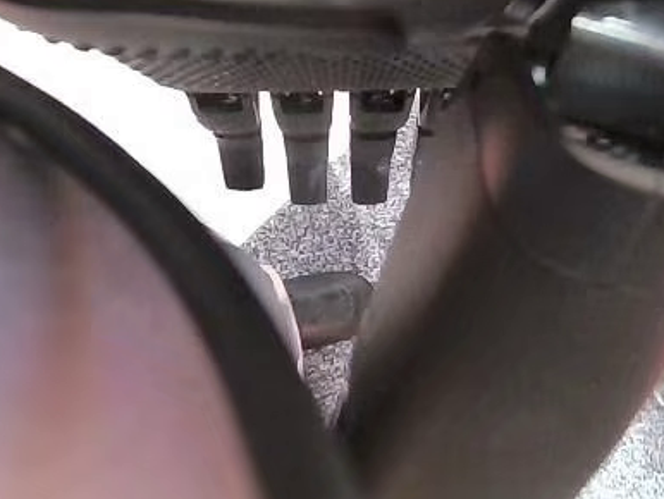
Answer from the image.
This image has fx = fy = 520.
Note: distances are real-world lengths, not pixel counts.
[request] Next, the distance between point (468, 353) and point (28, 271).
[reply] It comes to 8.8 cm.
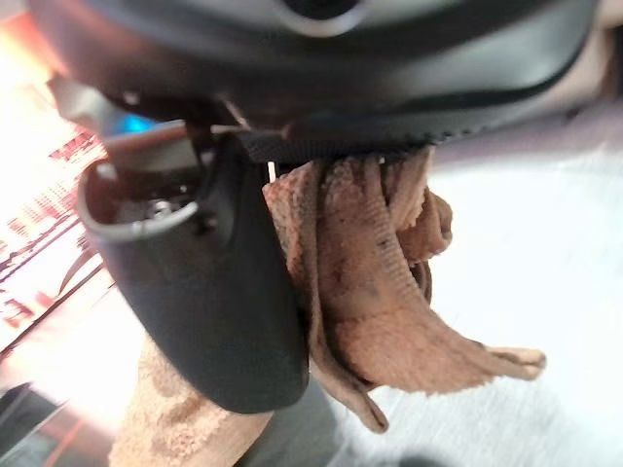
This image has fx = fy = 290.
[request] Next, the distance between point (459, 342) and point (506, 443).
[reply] It comes to 39.8 cm.
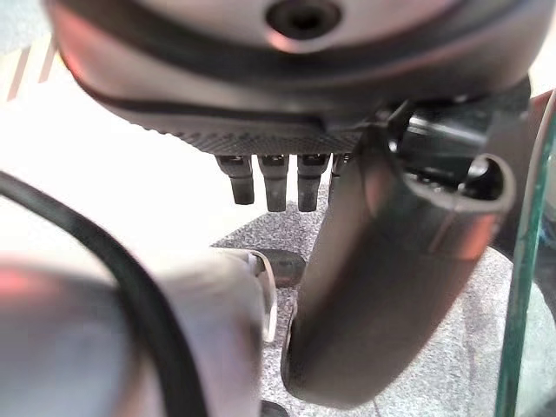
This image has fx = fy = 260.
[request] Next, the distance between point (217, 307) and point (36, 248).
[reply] It comes to 5.8 cm.
